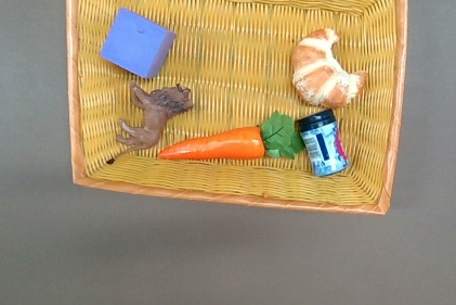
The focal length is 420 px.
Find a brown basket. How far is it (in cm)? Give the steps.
Location: (237, 11)
Endpoints: (68, 65), (402, 93)
Size in the image = √((402 - 68)² + (93 - 65)²) = 335 px
Physical size ≈ 39.1 cm
Depth = focal length · physical size / size in the image = 420 · 39.1 / 335 = 49.0 cm
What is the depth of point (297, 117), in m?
0.559
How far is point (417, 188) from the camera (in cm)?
57.2
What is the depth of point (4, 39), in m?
0.550
